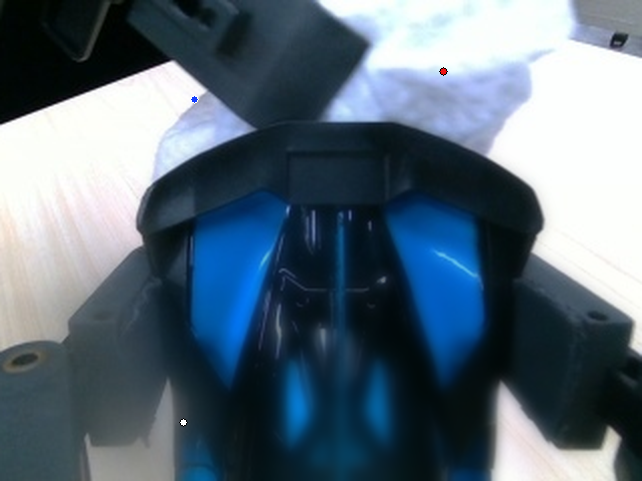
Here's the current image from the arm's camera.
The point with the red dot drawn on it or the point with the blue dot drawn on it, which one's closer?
The point with the red dot drawn on it.
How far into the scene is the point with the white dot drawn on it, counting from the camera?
7.5 cm.
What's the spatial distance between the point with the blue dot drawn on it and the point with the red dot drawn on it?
36.7 cm.
